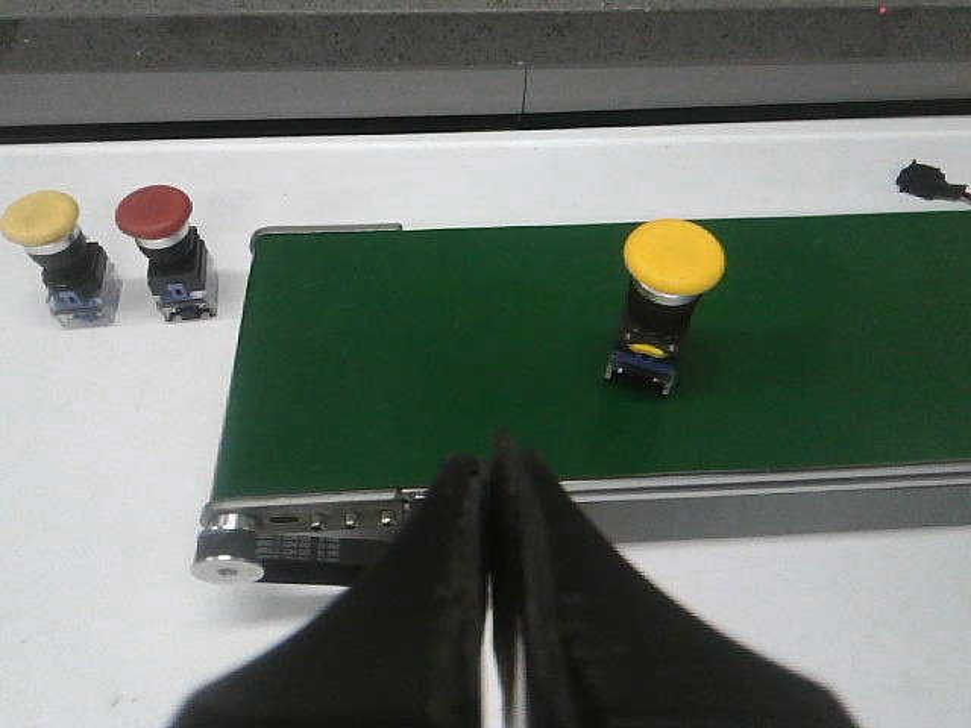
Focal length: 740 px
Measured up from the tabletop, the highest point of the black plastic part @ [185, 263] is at 0.055 m.
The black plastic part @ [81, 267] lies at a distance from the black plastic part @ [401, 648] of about 0.416 m.
